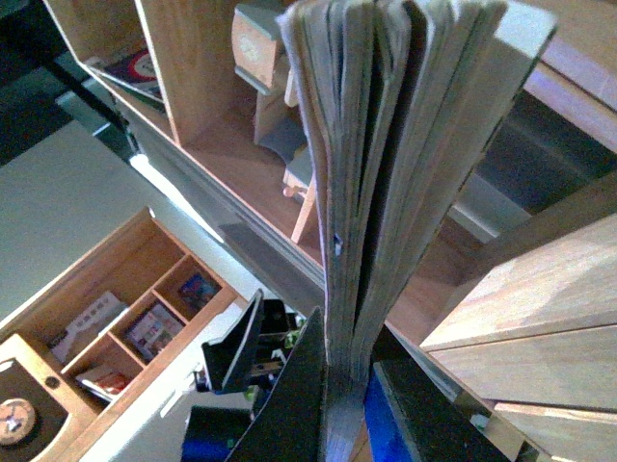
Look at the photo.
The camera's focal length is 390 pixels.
Operator: I want to know how far the spot at (386, 163) is from the camera. I need it in inches.
Robot: about 2.6in
Operator: Which has the larger distance to the camera, the spot at (338, 88) or the spot at (602, 264)?
Robot: the spot at (602, 264)
Operator: Based on this photo, what's the distance between the spot at (386, 163) and the spot at (602, 264)? I need it in inches.
Robot: about 18.9in
Operator: Estimate how far the spot at (323, 359) lies from the spot at (162, 45) in the physical scene. I need it in inches.
Robot: about 23.2in
